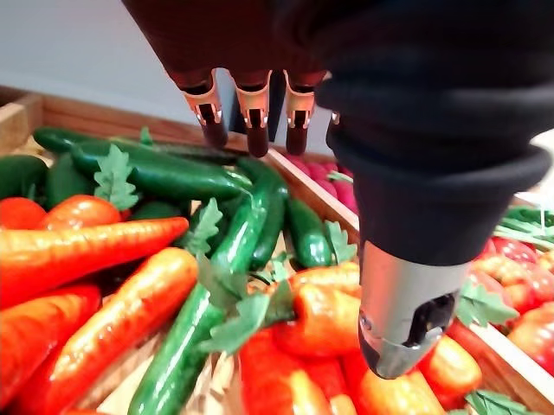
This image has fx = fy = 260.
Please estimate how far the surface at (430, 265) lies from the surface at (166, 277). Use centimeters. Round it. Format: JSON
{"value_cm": 17}

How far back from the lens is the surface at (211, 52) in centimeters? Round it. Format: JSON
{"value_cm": 8}

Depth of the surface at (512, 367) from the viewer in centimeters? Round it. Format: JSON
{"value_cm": 16}

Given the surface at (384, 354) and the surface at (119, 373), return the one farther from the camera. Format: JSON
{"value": "surface at (119, 373)"}

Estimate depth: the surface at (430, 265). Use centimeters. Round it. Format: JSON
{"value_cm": 7}

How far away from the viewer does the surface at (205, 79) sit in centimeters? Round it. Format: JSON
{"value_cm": 12}

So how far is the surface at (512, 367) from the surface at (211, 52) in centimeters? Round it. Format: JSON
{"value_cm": 24}

